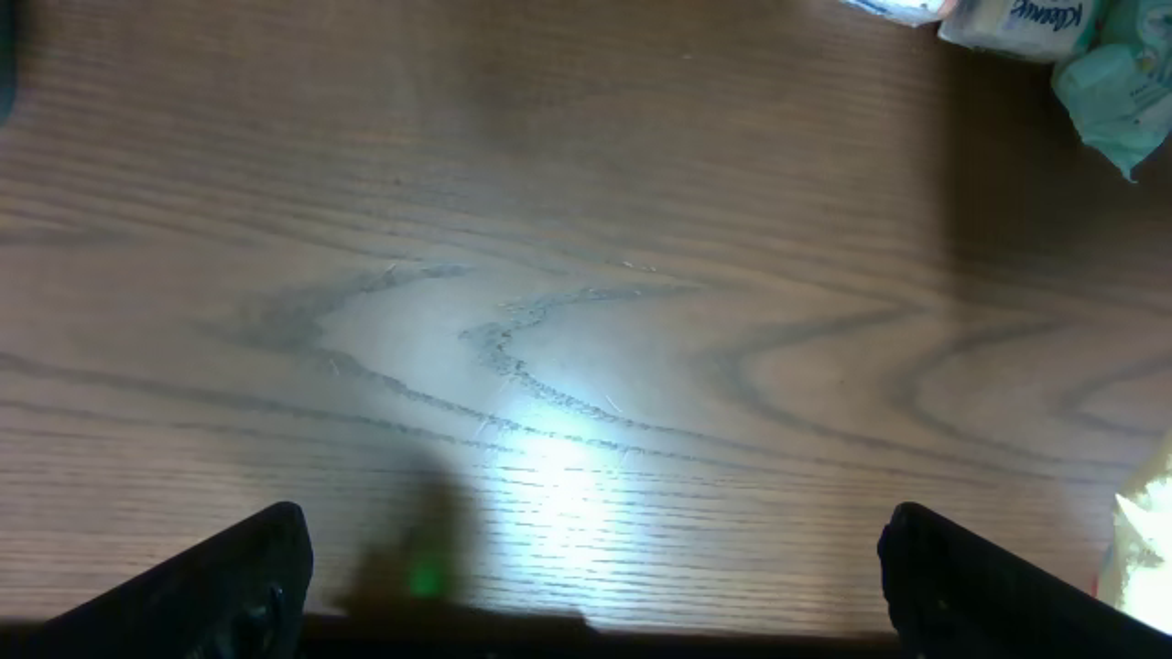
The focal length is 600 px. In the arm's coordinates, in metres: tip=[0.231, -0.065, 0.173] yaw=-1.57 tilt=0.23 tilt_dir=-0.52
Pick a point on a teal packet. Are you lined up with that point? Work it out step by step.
Teal packet: at (1112, 85)
Going straight down, the gripper lands at: (541, 304)
Offset right in the picture ≈ 0.236 m
Offset up in the picture ≈ 0.095 m
Picture right, in the arm's axes = (cos(yaw), sin(yaw)) = (cos(-1.57), sin(-1.57)) = (0.001, -1.000)
Picture up, in the arm's axes = (-sin(yaw), cos(yaw)) = (1.000, 0.001)
Move = offset right × picture right + offset up × picture up = 0.236 × (0.001, -1.000) + 0.095 × (1.000, 0.001) = (0.095, -0.236) m
New position = tip + move = (0.231, -0.065) + (0.095, -0.236) = (0.326, -0.301) m
Length of the move = √(0.095² + (-0.236)²) = 0.254 m
Lined up (within 0.02 m)? 0.254 ≥ 0.02, so no
